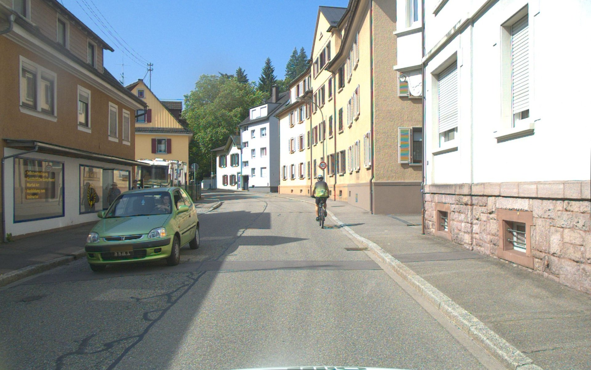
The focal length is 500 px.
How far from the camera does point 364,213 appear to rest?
2257cm

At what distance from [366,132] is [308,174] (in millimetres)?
25024

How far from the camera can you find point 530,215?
7480mm

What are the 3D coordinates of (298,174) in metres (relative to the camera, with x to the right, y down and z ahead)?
(-0.18, -0.78, 53.78)

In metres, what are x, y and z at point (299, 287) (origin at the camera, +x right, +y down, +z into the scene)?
(-0.02, 1.49, 7.34)

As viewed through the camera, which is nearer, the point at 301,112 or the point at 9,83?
the point at 9,83

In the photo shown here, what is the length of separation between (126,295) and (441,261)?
5238mm

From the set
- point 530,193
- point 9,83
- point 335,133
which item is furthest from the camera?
point 335,133

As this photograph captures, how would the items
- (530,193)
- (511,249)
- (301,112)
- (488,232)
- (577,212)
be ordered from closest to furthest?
(577,212)
(530,193)
(511,249)
(488,232)
(301,112)

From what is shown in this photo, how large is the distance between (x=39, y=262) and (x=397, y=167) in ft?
50.8

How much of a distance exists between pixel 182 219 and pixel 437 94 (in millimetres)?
7059

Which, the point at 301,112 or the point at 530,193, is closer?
the point at 530,193

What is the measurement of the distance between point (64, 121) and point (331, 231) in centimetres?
948

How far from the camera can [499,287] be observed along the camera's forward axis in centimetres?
659

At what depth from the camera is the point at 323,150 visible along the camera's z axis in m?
42.5

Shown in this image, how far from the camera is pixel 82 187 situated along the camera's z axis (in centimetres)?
1797

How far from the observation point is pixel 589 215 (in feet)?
19.5

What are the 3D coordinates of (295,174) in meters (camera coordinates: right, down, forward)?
(-0.54, -0.79, 54.98)

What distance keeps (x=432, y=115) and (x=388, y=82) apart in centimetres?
973

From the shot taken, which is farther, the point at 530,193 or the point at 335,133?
the point at 335,133

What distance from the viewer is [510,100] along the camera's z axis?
8.48 m

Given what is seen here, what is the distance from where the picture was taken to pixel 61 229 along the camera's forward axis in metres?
16.1

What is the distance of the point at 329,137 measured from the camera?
129ft
